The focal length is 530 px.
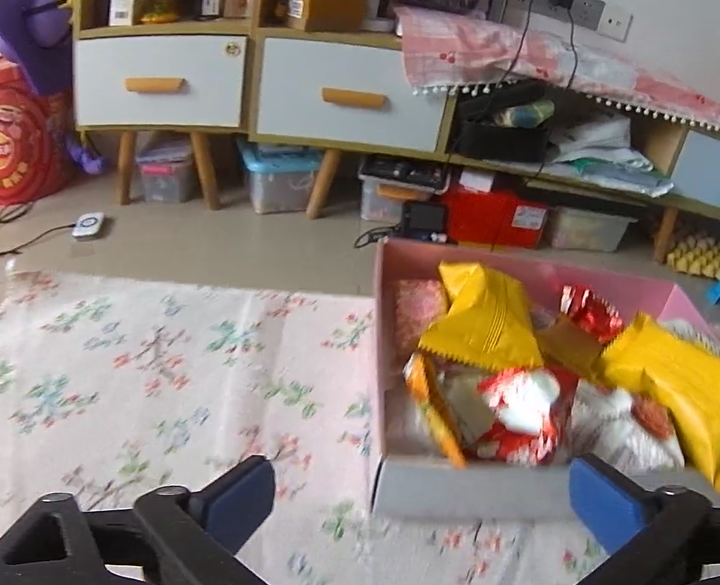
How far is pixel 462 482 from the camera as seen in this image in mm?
217

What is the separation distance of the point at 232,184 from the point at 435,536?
104.7 cm

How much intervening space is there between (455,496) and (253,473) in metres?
0.133

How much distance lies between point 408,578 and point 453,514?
3.9 centimetres

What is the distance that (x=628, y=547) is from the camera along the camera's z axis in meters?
0.068

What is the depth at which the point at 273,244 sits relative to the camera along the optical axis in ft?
3.439

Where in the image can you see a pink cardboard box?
(465,492)

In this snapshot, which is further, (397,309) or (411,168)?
(411,168)

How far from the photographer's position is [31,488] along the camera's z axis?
22.3 centimetres

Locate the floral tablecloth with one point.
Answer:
(141, 385)

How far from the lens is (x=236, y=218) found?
111.2 centimetres

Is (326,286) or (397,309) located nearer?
(397,309)

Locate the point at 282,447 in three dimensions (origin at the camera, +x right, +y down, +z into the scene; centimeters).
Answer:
(-4.2, 8.1, 27.0)

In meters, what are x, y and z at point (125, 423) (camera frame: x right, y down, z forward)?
(-0.133, 0.070, 0.269)

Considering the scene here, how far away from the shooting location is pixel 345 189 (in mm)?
1174

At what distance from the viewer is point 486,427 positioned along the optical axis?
0.232 metres

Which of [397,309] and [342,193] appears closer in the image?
[397,309]

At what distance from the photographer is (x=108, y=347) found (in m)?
0.313

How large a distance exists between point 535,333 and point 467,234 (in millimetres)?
854
